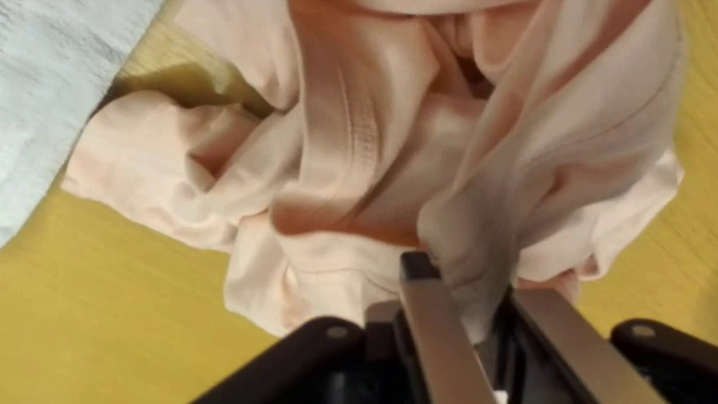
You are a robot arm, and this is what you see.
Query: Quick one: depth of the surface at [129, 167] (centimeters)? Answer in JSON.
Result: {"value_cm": 27.5}
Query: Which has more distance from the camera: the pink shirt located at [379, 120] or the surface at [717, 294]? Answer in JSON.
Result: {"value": "surface at [717, 294]"}
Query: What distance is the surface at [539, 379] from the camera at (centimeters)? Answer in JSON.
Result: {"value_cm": 11.7}
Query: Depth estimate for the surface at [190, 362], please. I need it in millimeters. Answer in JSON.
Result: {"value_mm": 424}
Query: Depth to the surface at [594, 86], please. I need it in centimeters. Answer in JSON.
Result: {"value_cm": 13.7}
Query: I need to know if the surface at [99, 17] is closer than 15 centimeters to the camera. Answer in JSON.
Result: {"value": false}
